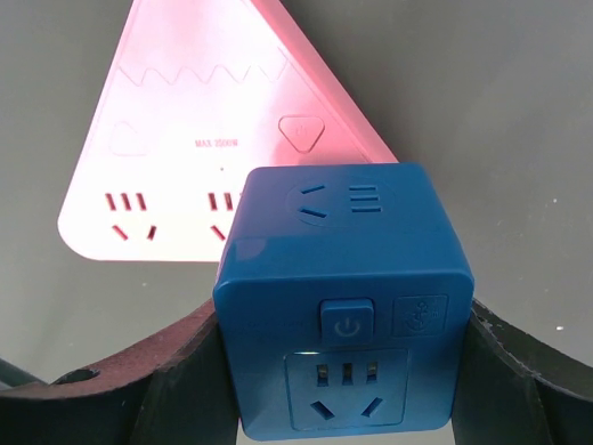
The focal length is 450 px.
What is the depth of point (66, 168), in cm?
20.7
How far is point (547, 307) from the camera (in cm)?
21.7
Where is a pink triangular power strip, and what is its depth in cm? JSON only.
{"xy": [219, 91], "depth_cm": 14.9}
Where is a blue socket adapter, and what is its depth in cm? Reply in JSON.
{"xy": [343, 291], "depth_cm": 9.9}
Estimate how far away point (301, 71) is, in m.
0.146
